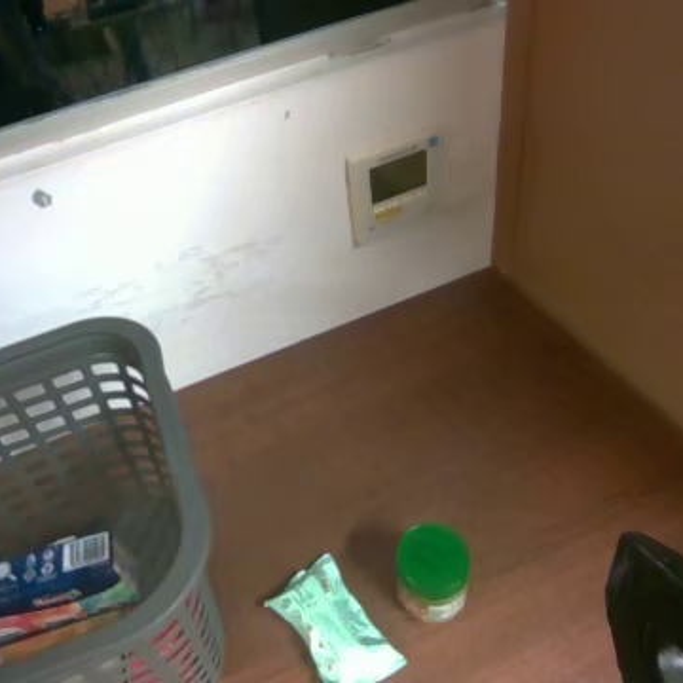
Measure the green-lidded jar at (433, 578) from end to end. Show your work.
Real size ≈ 9.2 cm
Opposite edges: (433, 524), (433, 621)
Size in pixels = 621 − 524 = 97 px
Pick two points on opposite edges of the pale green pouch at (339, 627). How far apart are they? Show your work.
Real size ≈ 6.6 cm
Opposite edges: (309, 650), (363, 611)
Size in pixels = √((363 − 309)² + (650 − 611)²) = 67 px
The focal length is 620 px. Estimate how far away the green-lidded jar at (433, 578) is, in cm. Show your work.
Depth = focal length × real size ÷ size in pixels = 620 × 9.2 ÷ 97 = 58.8 cm
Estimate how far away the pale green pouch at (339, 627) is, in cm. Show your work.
Depth = focal length × real size ÷ size in pixels = 620 × 6.6 ÷ 67 = 61.1 cm
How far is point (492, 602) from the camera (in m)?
0.602
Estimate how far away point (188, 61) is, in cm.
65.2
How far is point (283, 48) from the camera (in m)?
0.663
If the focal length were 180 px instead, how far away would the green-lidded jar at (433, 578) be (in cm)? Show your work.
Depth = focal length × real size ÷ size in pixels = 180 × 9.2 ÷ 97 = 17.1 cm
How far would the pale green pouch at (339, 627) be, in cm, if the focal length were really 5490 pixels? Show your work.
Depth = focal length × real size ÷ size in pixels = 5490 × 6.6 ÷ 67 = 540.8 cm
